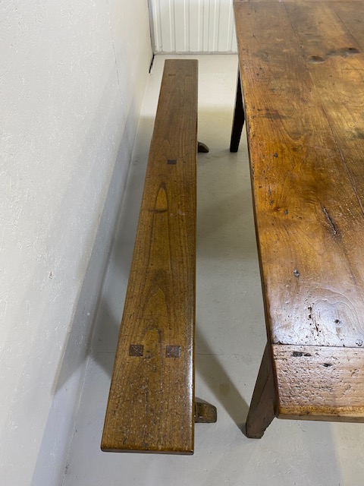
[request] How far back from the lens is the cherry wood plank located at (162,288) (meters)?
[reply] roughly 1.857 m
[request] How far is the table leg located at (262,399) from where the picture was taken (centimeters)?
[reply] roughly 180.1 cm
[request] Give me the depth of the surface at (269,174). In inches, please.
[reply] roughly 65.4 in
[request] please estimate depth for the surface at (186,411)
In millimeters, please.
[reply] roughly 1569 mm
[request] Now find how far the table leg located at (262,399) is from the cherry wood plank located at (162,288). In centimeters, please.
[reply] roughly 52.7 cm
